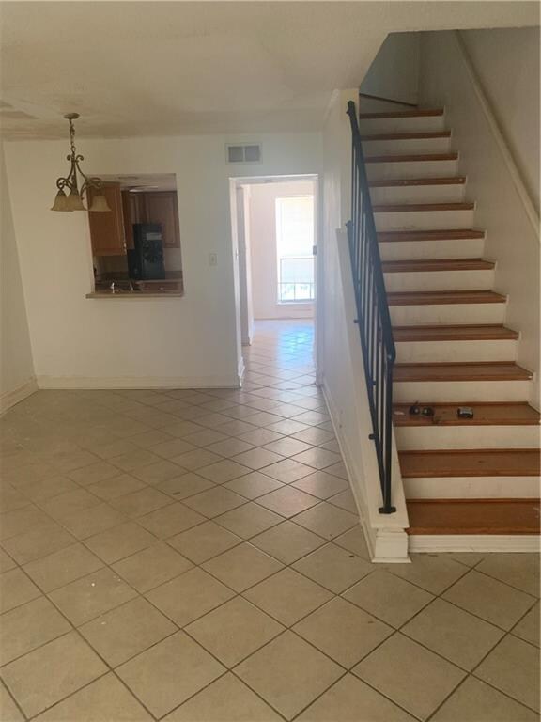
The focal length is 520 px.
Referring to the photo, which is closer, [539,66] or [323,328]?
[539,66]

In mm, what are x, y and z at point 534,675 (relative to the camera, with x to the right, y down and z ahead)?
(862, 1024, 1692)

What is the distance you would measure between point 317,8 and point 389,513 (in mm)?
2096

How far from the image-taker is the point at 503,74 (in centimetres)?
311

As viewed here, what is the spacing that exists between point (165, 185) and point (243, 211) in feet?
4.29

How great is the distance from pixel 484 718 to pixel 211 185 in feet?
14.0

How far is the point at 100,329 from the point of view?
507 cm

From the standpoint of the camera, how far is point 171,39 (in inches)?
91.1

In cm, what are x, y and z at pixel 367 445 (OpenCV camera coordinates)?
(48, 42, 258)

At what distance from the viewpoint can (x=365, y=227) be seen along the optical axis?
2699 millimetres

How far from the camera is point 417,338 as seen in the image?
3.03m

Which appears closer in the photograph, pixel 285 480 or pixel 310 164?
pixel 285 480

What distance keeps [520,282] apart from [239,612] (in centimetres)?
228

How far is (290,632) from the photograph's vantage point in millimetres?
1921

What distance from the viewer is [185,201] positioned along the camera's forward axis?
4.73 meters

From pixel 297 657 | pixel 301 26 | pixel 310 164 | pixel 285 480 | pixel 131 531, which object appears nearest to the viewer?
pixel 297 657

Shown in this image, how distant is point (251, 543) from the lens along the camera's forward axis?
2.49 meters

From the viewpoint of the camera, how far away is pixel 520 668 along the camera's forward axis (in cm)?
173

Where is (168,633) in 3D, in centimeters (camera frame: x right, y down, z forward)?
(-38, 101, 194)

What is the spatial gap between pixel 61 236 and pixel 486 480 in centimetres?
422

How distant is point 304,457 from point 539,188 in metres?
2.07

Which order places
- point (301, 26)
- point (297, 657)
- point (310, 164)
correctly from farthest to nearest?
point (310, 164) > point (301, 26) > point (297, 657)

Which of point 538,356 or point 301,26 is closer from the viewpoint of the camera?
point 301,26
